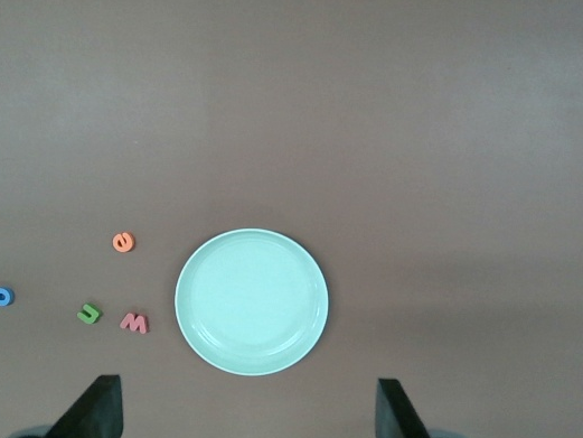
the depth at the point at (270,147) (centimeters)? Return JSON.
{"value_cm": 55.7}

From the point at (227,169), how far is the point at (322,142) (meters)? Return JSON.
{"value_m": 0.127}

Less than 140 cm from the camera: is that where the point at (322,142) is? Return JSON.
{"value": true}

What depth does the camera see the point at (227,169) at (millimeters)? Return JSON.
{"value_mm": 560}

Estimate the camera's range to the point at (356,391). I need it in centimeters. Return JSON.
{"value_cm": 60.1}

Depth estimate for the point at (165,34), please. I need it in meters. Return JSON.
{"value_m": 0.536}

